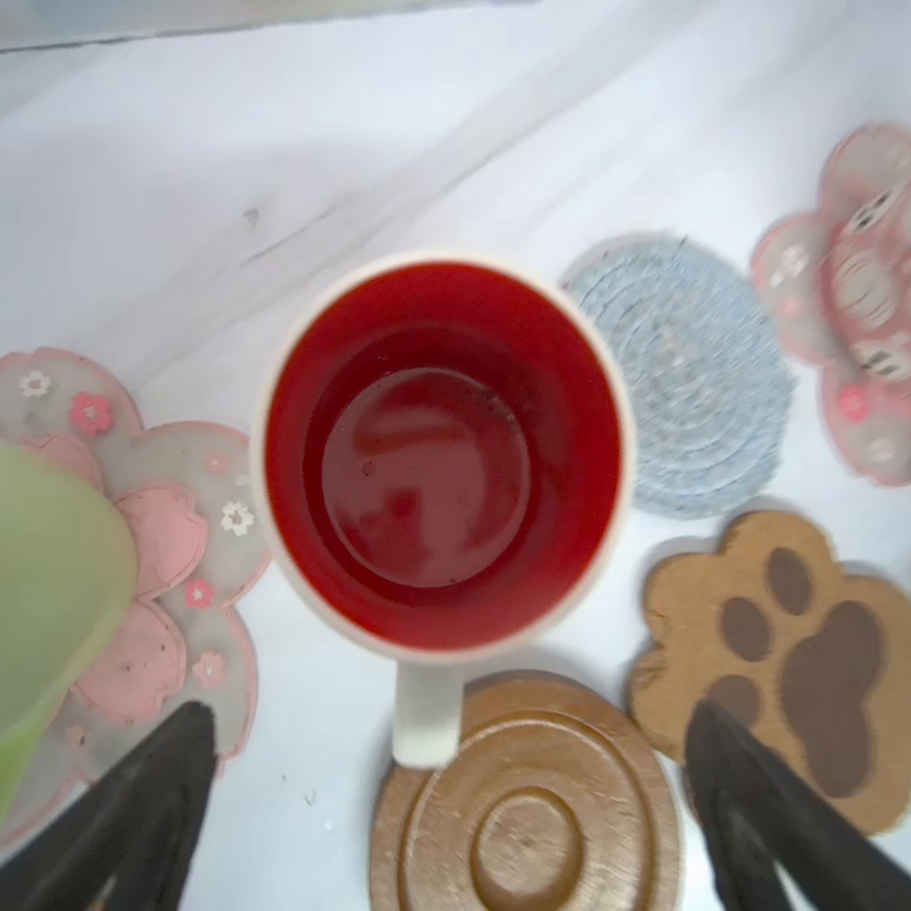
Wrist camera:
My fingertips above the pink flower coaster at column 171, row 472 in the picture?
no
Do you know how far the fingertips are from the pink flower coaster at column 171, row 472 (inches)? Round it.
~6 in
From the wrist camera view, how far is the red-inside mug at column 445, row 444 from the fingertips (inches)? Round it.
~4 in
